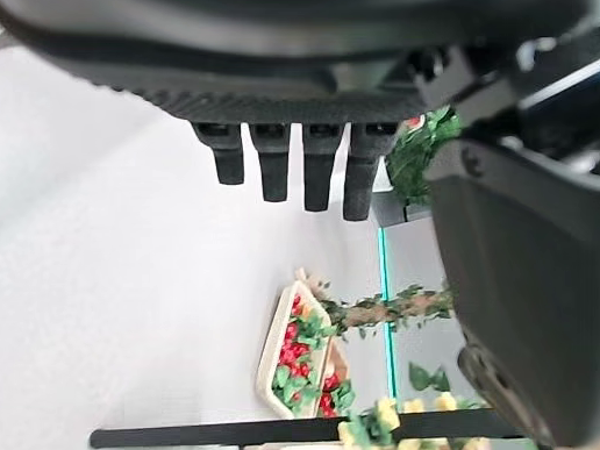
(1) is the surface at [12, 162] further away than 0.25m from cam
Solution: Yes.
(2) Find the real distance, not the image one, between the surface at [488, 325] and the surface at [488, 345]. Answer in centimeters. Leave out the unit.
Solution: 0.6
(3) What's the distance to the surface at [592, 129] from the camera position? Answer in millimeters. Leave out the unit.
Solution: 59
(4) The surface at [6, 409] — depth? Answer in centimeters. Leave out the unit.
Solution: 47.3
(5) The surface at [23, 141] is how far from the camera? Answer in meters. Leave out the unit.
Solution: 0.594
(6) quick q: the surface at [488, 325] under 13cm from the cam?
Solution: Yes.
